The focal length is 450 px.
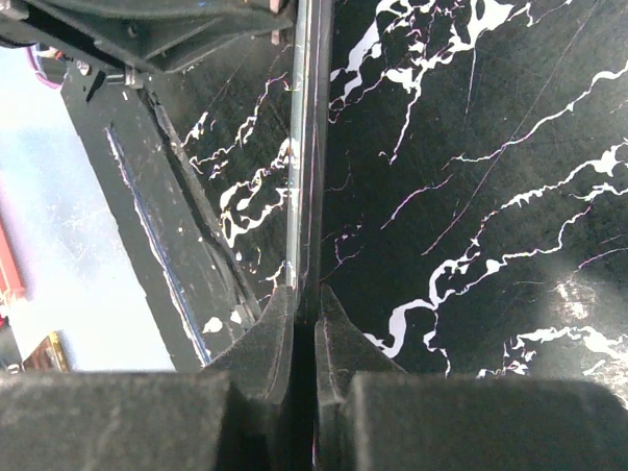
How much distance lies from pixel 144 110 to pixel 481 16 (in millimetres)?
311

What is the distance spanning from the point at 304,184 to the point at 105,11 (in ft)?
0.464

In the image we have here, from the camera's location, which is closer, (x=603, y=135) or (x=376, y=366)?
(x=376, y=366)

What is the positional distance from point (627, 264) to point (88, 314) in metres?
0.560

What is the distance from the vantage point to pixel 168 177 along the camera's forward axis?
406 millimetres

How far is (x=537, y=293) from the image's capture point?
0.718 feet

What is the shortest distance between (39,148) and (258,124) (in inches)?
16.52

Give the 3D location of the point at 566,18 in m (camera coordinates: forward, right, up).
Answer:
(0.195, 0.110, 0.095)

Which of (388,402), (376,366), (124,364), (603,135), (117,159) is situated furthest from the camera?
(124,364)

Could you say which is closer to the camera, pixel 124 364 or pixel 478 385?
pixel 478 385

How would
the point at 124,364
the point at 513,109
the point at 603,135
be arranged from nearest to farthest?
the point at 603,135, the point at 513,109, the point at 124,364

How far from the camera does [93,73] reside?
0.459 m

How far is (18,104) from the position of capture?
61.3cm

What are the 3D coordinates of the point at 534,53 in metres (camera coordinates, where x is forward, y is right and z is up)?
(0.205, 0.101, 0.083)

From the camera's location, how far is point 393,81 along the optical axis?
0.252 metres

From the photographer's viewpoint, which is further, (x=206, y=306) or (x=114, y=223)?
(x=114, y=223)

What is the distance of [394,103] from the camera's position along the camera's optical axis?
9.97 inches

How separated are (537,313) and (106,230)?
43.8cm

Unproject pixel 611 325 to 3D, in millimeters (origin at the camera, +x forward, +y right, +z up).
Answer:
(200, 133, -40)

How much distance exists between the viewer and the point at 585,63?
193 mm

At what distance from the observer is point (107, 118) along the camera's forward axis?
461mm

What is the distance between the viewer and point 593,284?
0.666 ft

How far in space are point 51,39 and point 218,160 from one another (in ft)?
0.546
